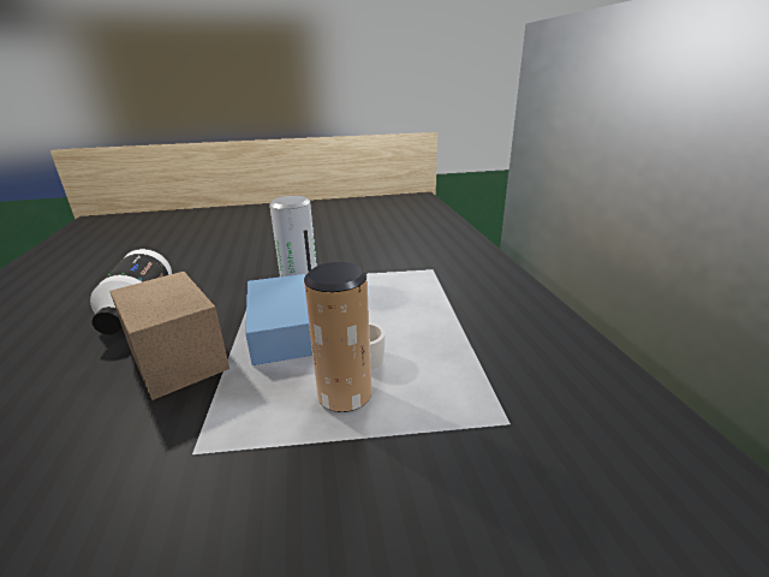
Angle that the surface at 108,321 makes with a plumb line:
0°
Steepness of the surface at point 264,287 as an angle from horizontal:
0°
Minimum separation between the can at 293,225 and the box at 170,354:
12.4 cm
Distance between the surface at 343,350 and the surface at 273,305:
16.6 cm
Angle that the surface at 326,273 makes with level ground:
0°
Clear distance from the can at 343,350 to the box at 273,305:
5.1 cm
